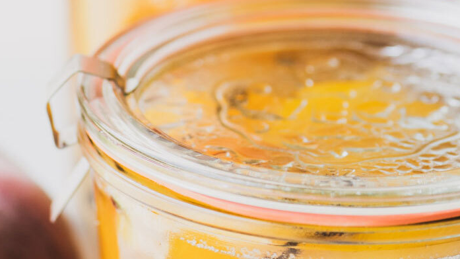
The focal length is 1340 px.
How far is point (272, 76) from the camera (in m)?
0.305
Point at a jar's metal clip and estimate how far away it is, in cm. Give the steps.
Location: (72, 131)
Edges: (55, 220), (85, 55)
Size in pixels = sqrt((85 - 55)^2 + (220 - 55)^2) = 168 px
Actual size: about 3.5 cm
Depth = focal length * actual size / size in pixels = 1340 * 3.5 / 168 = 27.9 cm
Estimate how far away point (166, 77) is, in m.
0.296
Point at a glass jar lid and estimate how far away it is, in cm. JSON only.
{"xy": [348, 109], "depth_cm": 29.0}
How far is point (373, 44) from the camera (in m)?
0.324
